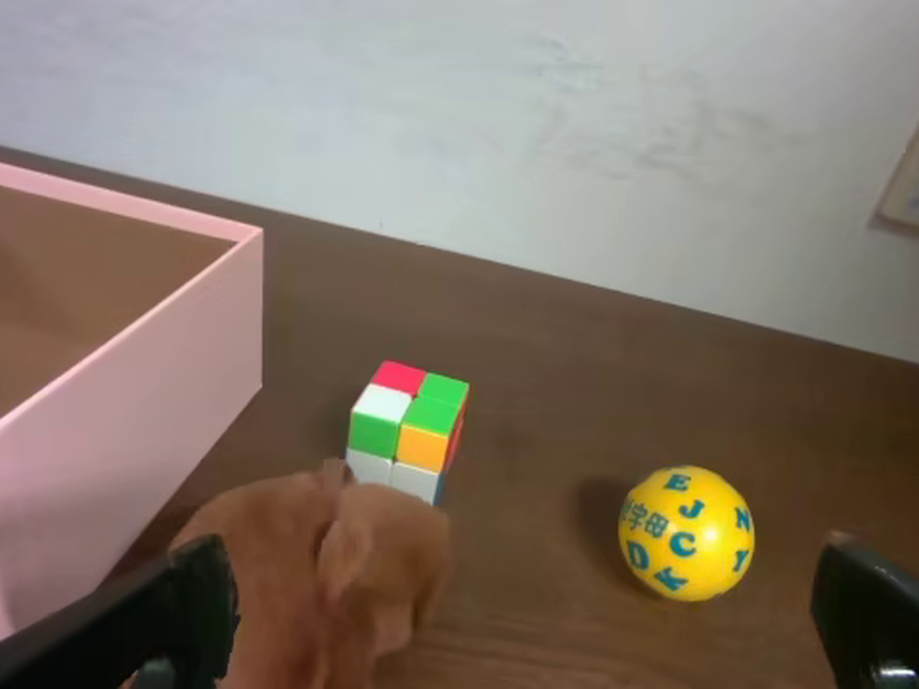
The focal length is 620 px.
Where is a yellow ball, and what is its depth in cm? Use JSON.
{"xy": [684, 517], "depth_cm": 28.1}
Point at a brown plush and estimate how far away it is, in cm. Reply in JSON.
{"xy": [339, 554], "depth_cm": 20.7}
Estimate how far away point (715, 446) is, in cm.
43.8
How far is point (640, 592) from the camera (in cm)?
31.3
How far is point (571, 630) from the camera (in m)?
0.284
